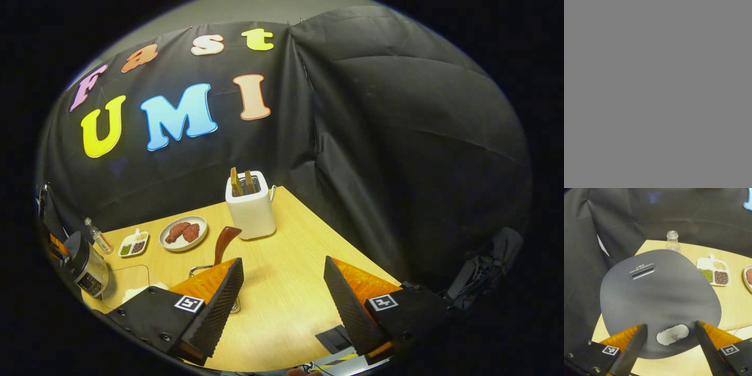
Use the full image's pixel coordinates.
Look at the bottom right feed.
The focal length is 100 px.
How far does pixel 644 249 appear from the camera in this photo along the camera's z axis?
0.621m

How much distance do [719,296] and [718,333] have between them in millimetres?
316

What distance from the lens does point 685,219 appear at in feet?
1.543

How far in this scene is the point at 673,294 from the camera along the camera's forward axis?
0.177m

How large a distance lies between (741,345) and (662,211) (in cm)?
67.6

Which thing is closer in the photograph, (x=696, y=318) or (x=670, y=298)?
(x=696, y=318)

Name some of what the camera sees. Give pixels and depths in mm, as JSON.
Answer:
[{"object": "sectioned bean dish", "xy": [715, 272], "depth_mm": 419}, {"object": "dark grey rice cooker", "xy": [658, 297], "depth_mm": 180}, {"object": "small bottle", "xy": [672, 241], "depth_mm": 362}]

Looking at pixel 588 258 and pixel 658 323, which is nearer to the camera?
pixel 658 323

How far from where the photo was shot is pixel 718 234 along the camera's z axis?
48.3 cm

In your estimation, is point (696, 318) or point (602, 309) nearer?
point (696, 318)

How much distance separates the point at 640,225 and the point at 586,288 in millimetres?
645

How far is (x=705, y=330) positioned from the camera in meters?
0.112

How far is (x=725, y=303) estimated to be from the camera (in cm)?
33.7

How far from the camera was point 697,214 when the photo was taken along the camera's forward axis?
0.419m

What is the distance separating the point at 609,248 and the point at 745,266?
3.299 feet

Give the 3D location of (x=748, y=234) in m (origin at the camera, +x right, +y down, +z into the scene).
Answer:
(0.555, -0.348, 0.376)

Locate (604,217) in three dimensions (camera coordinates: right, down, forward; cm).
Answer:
(-39.0, -49.5, 49.9)

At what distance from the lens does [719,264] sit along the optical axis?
44.5 centimetres
